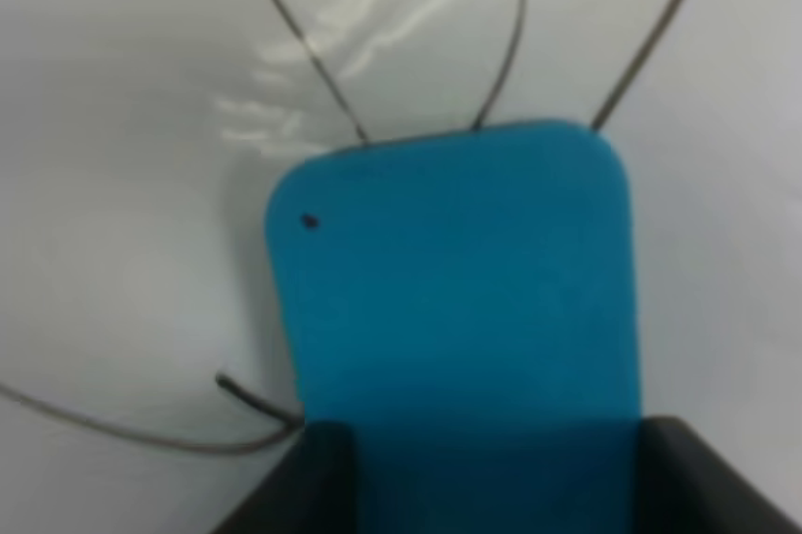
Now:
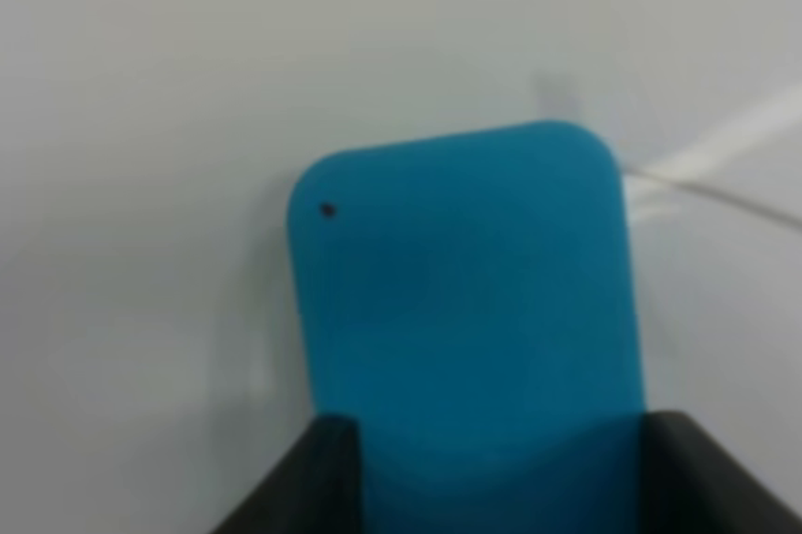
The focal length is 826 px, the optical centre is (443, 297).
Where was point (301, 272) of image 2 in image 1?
moved
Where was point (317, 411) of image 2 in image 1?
moved
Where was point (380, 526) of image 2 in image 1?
moved
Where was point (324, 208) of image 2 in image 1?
moved
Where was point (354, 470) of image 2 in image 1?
on the gripper
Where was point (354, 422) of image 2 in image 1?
moved
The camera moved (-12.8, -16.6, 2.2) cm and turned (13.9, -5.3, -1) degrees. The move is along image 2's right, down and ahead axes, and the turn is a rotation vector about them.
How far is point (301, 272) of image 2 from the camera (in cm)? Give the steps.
Match in image 1: it moved, so can't triangulate
Estimated depth ≈ 11.8 cm
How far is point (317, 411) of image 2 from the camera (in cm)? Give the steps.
Match in image 1: it moved, so can't triangulate
Estimated depth ≈ 11.9 cm
